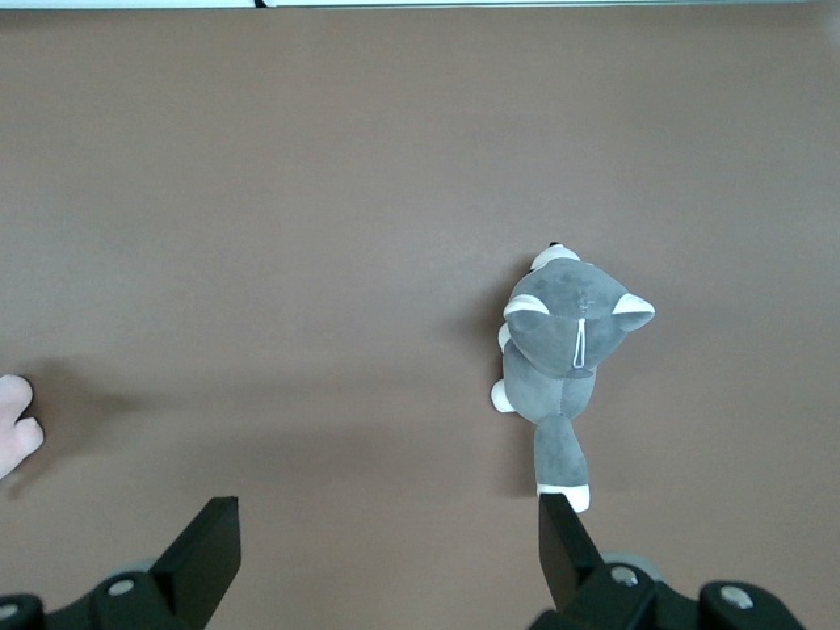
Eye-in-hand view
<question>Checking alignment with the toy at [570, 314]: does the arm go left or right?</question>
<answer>right</answer>
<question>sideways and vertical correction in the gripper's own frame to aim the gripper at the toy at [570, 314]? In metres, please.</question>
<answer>0.149 right, then 0.027 up</answer>
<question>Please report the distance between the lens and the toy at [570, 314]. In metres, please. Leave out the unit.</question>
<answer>0.466</answer>
